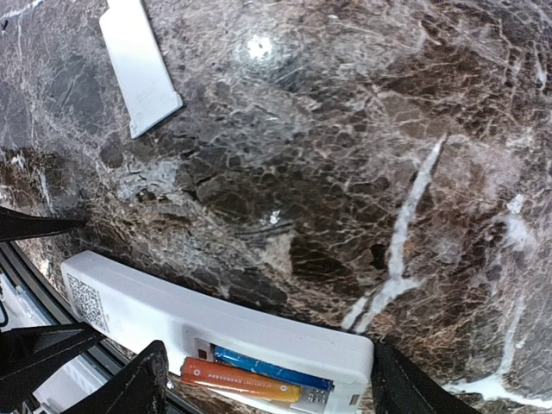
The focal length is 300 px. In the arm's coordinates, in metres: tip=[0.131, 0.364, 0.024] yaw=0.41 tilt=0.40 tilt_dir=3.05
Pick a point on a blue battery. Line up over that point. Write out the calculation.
Blue battery: pixel (272, 369)
Spot straight below the gripper: (269, 357)
Error right in the picture ≈ 0.003 m
Error up in the picture ≈ -0.001 m
Picture right, in the arm's axes = (cos(yaw), sin(yaw)) = (cos(0.41), sin(0.41)) = (0.917, 0.399)
Picture up, in the arm's axes = (-sin(yaw), cos(yaw)) = (-0.399, 0.917)
Move = error right × picture right + error up × picture up = 0.003 × (0.917, 0.399) + (-0.001) × (-0.399, 0.917) = (0.003, 0.000) m
New position = tip + move = (0.131, 0.364) + (0.003, 0.000) = (0.134, 0.364) m
Distance to move = √(0.003² + 0.000²) = 0.003 m
Lined up to begin with (within 0.02 m)? 0.003 < 0.02, so yes
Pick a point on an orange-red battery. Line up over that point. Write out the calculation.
Orange-red battery: pixel (241, 380)
Spot straight below the gripper: (269, 357)
Error right in the picture ≈ -0.007 m
Error up in the picture ≈ -0.007 m
Picture right, in the arm's axes = (cos(yaw), sin(yaw)) = (cos(0.41), sin(0.41)) = (0.917, 0.399)
Picture up, in the arm's axes = (-sin(yaw), cos(yaw)) = (-0.399, 0.917)
Move = error right × picture right + error up × picture up = -0.007 × (0.917, 0.399) + (-0.007) × (-0.399, 0.917) = (-0.004, -0.009) m
New position = tip + move = (0.131, 0.364) + (-0.004, -0.009) = (0.127, 0.355) m
Distance to move = √((-0.004)² + (-0.009)²) = 0.010 m
Lined up to begin with (within 0.02 m)? 0.010 < 0.02, so yes
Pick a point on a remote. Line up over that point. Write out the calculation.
Remote: pixel (172, 315)
Spot straight below the gripper: (269, 357)
Error right in the picture ≈ -0.035 m
Error up in the picture ≈ 0.012 m
Picture right, in the arm's axes = (cos(yaw), sin(yaw)) = (cos(0.41), sin(0.41)) = (0.917, 0.399)
Picture up, in the arm's axes = (-sin(yaw), cos(yaw)) = (-0.399, 0.917)
Move = error right × picture right + error up × picture up = -0.035 × (0.917, 0.399) + 0.012 × (-0.399, 0.917) = (-0.037, -0.003) m
New position = tip + move = (0.131, 0.364) + (-0.037, -0.003) = (0.094, 0.361) m
Distance to move = √((-0.037)² + (-0.003)²) = 0.037 m
Lined up to begin with (within 0.02 m)? 0.037 ≥ 0.02, so no
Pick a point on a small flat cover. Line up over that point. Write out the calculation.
Small flat cover: pixel (139, 65)
Spot straight below the gripper: (269, 357)
Error right in the picture ≈ -0.058 m
Error up in the picture ≈ 0.103 m
Picture right, in the arm's axes = (cos(yaw), sin(yaw)) = (cos(0.41), sin(0.41)) = (0.917, 0.399)
Picture up, in the arm's axes = (-sin(yaw), cos(yaw)) = (-0.399, 0.917)
Move = error right × picture right + error up × picture up = -0.058 × (0.917, 0.399) + 0.103 × (-0.399, 0.917) = (-0.094, 0.071) m
New position = tip + move = (0.131, 0.364) + (-0.094, 0.071) = (0.037, 0.435) m
Distance to move = √((-0.094)² + 0.071²) = 0.118 m
Lined up to begin with (within 0.02 m)? 0.118 ≥ 0.02, so no
